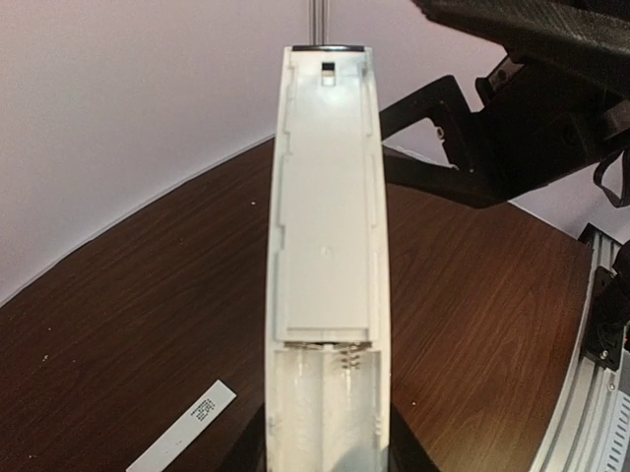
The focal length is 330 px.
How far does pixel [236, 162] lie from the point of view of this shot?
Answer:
25.6 inches
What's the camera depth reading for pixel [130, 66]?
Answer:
17.1 inches
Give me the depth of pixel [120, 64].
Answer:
16.5 inches
